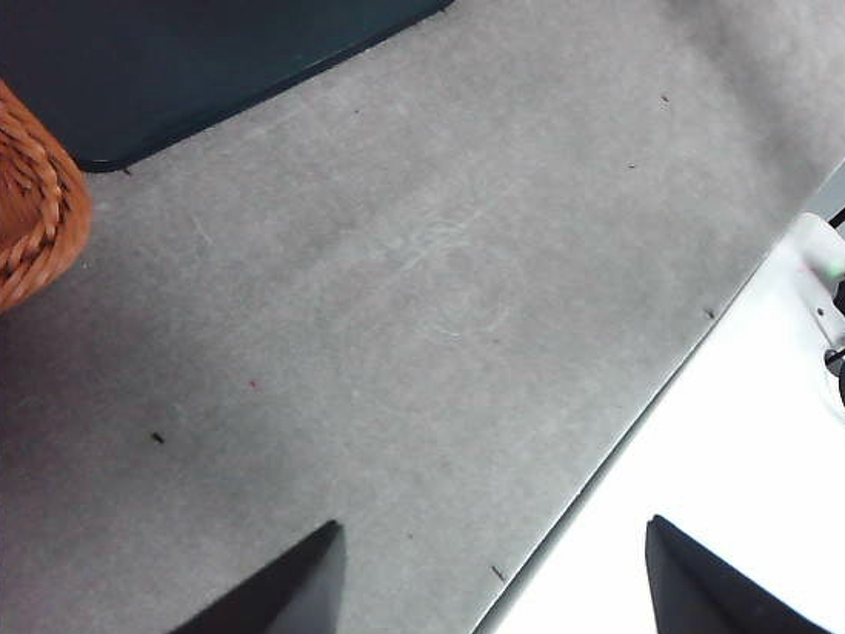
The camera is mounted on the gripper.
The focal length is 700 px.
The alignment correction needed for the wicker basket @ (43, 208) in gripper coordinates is 15.3cm to the left and 4.0cm up.
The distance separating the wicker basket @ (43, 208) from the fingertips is 20.7cm.
